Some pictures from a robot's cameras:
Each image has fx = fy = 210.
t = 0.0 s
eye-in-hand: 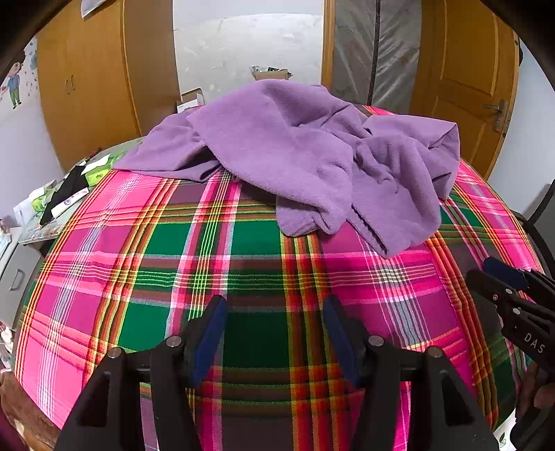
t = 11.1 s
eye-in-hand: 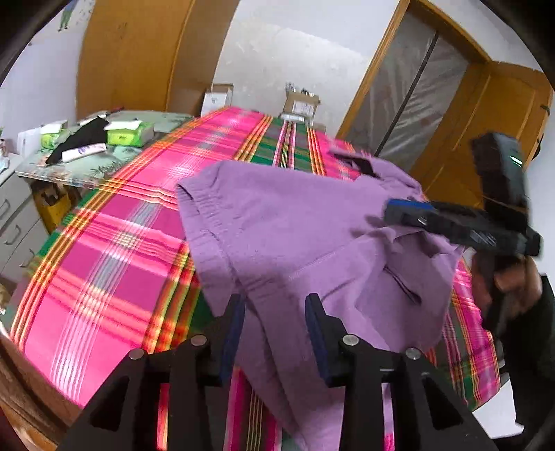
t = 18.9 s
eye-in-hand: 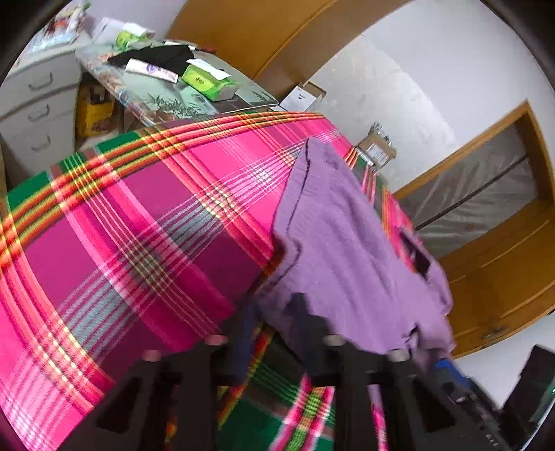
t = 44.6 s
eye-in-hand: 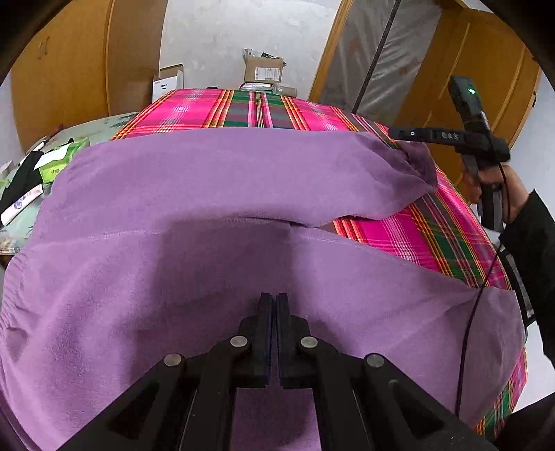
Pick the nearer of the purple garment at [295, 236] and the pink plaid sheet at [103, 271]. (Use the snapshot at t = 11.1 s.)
the pink plaid sheet
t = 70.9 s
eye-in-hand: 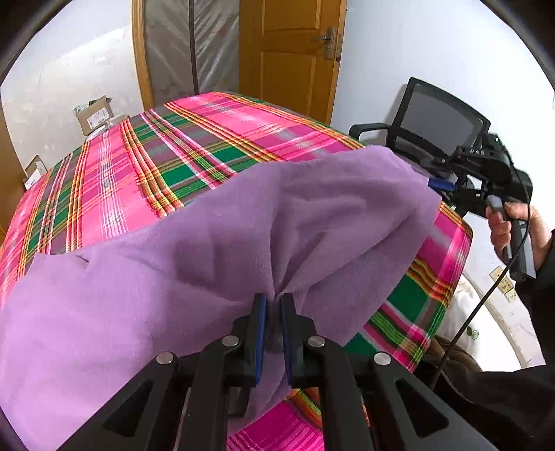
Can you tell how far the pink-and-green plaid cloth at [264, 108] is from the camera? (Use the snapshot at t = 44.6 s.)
35.6 centimeters from the camera.
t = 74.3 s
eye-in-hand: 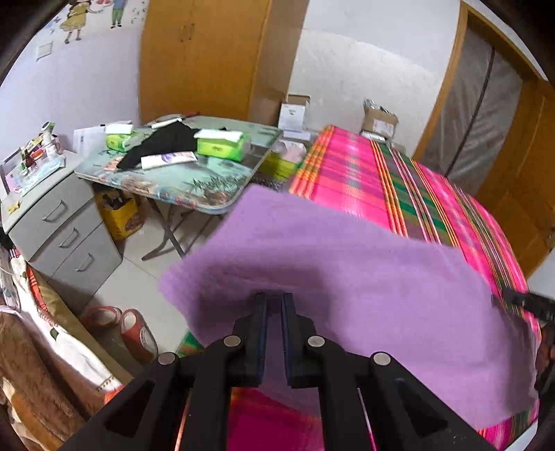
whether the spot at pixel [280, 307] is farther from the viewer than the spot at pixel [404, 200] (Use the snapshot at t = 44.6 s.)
nope
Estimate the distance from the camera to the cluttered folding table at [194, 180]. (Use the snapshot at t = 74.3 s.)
The camera is 45.1 centimeters from the cluttered folding table at [194, 180].
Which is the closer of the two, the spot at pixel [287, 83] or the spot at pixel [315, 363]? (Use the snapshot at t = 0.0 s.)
The spot at pixel [315, 363].
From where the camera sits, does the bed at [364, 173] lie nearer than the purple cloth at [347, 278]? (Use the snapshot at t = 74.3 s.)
nope
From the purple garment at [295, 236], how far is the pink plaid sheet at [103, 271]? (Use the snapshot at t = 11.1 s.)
approx 18.8 centimeters
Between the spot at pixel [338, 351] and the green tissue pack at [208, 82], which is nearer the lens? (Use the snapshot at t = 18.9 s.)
The spot at pixel [338, 351].
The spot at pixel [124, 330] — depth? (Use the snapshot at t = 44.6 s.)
9.2 centimeters or so.
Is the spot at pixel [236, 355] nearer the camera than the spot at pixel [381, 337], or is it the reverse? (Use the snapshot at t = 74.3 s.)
I'd say the spot at pixel [236, 355].
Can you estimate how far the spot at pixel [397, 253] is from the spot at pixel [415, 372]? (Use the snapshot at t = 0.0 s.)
10.7 centimeters
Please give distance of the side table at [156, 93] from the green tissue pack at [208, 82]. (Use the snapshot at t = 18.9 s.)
Looks like 13.3 centimeters.
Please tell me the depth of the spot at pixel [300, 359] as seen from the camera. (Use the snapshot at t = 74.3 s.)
Close to 7.2 centimeters.
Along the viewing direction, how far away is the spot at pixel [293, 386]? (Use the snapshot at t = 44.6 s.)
About 6.5 centimeters.
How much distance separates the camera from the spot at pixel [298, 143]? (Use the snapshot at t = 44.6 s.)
Roughly 24.7 centimeters from the viewpoint.
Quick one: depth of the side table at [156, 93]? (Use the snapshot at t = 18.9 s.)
Depth: 32.2 centimeters.
